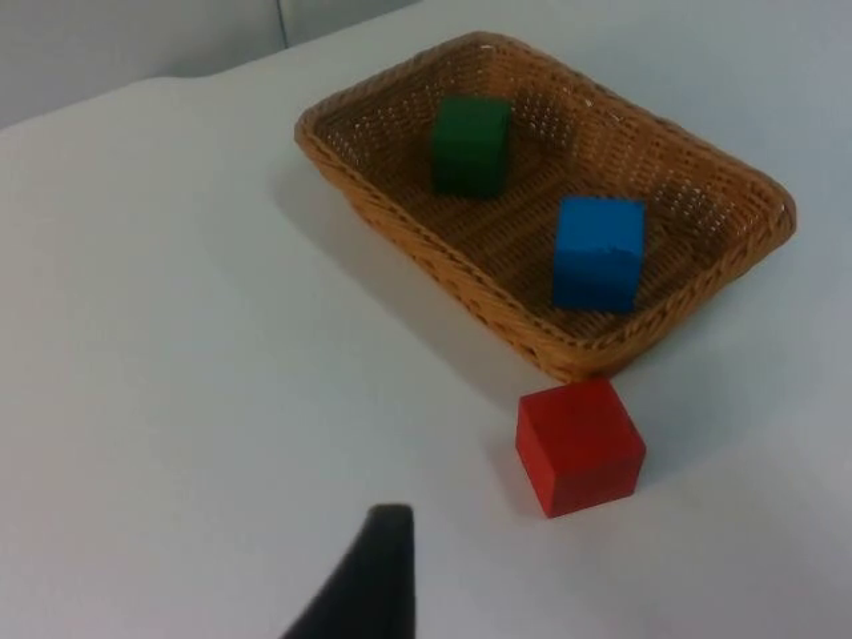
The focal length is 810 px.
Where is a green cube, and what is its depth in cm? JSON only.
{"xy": [471, 127], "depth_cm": 54.9}
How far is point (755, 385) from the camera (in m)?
0.482
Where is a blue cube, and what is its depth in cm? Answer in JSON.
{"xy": [602, 232], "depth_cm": 47.7}
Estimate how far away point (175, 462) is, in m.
0.456
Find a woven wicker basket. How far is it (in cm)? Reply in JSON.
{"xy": [578, 139], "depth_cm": 58.5}
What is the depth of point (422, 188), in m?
0.591
